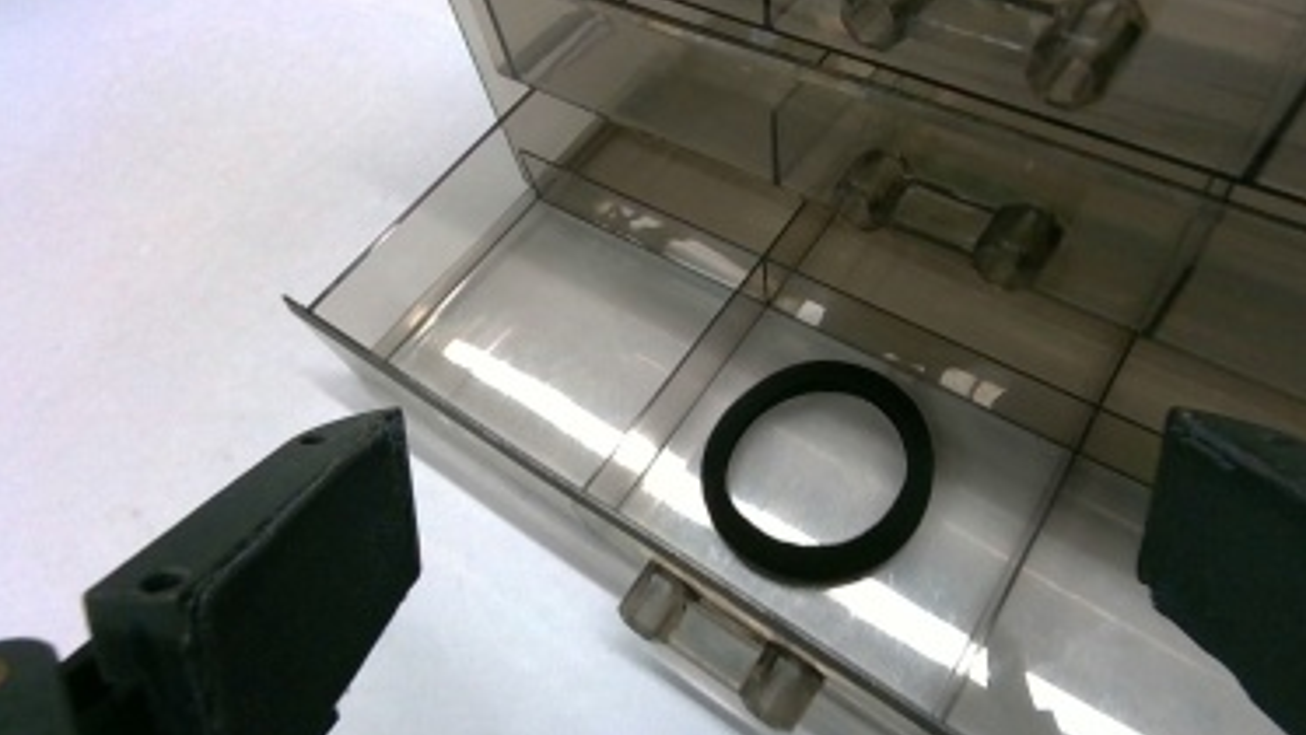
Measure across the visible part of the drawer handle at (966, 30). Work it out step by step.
Physical span ≈ 3.4 cm
Edges: (840, 12), (1124, 53)
Apparent span = √((1124 − 840)² + (53 − 12)²) = 287 px
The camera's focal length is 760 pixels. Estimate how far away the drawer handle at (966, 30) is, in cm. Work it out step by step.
Distance from the camera = focal length × physical span ÷ apparent span = 760 × 3.4 ÷ 287 = 9.0 cm
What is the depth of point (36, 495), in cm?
17.7
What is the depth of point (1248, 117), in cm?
8.8
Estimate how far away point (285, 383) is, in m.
0.186
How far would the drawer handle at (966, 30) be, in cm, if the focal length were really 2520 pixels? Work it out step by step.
Distance from the camera = focal length × physical span ÷ apparent span = 2520 × 3.4 ÷ 287 = 29.9 cm
